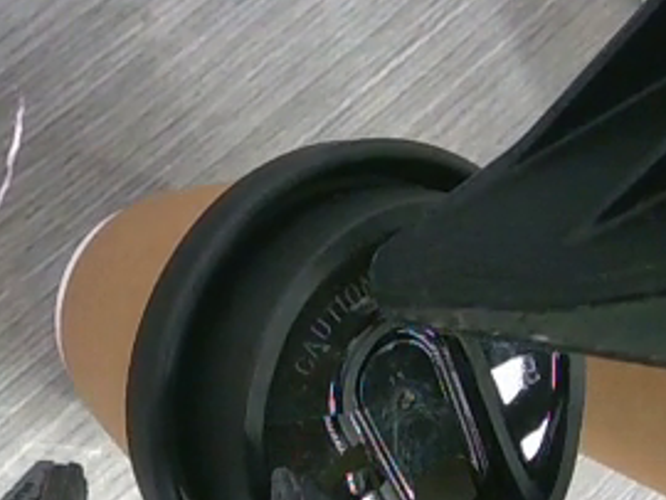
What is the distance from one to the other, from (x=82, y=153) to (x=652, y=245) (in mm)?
159

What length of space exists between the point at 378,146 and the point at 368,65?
0.389ft

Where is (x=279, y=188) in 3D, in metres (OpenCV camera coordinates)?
(-0.009, -0.010, 0.156)

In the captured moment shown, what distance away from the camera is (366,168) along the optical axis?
164 mm

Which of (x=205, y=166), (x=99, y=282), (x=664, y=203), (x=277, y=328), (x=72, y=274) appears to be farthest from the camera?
(x=205, y=166)

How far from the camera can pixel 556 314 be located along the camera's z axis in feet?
0.373

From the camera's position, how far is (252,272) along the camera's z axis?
5.97 inches

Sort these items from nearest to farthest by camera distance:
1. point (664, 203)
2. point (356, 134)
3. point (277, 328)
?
point (664, 203)
point (277, 328)
point (356, 134)

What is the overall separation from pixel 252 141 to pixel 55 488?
0.495 feet

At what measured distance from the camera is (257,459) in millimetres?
145

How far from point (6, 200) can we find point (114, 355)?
0.211 feet

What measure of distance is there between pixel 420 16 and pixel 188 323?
164 mm

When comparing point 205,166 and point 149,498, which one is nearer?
point 149,498

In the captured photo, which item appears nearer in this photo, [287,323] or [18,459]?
[287,323]

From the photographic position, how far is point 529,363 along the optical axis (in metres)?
0.174

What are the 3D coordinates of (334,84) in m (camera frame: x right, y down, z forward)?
(-0.001, -0.044, 0.273)

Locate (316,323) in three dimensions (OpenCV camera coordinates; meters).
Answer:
(-0.003, 0.012, 0.150)

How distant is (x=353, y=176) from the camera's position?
164 mm

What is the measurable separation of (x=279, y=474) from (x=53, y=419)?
118mm

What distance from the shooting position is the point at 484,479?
0.566 ft

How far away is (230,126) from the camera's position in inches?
10.11

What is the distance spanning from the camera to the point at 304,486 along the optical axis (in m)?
0.130

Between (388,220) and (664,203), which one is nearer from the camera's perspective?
(664,203)
